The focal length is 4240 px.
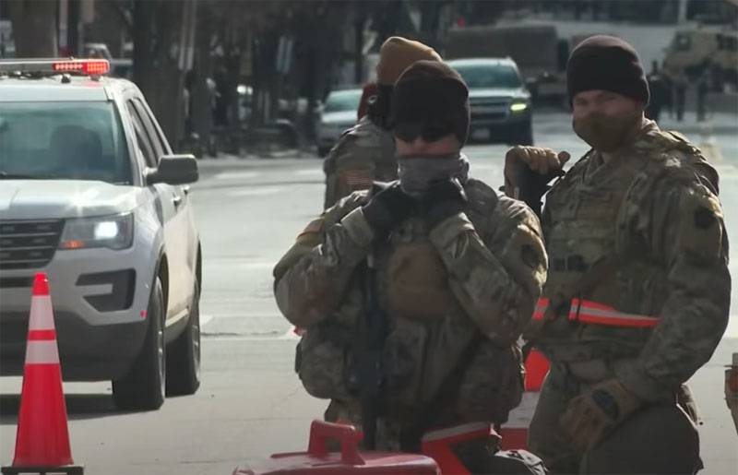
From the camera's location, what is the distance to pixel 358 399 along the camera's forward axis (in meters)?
10.1

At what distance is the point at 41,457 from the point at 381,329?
8.04m

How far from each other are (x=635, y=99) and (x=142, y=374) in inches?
479

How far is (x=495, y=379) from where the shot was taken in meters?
10.0

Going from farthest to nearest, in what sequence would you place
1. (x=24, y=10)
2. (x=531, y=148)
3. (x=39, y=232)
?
(x=24, y=10) → (x=39, y=232) → (x=531, y=148)

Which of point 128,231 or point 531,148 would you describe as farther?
point 128,231

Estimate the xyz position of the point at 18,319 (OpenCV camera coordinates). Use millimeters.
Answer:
(-1834, 430, 22219)

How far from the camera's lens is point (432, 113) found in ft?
32.9

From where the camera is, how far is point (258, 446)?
68.3ft

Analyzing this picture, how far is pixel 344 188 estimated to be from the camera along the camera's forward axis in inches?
680

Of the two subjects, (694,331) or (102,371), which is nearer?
(694,331)

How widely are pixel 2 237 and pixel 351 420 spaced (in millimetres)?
12364

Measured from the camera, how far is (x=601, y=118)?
1101 cm

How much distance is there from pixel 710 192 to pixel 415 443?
1213mm

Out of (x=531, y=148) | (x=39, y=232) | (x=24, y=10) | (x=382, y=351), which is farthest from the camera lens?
(x=24, y=10)

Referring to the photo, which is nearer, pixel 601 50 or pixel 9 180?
pixel 601 50

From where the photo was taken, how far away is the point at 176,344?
24.8m

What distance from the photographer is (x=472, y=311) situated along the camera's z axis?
9.82m

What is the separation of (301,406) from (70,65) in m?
2.99

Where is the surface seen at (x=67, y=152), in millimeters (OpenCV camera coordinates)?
(-1710, -482, 24078)

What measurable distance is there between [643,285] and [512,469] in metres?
0.76

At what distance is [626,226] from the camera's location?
10.8 metres

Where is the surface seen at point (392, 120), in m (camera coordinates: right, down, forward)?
(0.06, -0.28, 10.15)
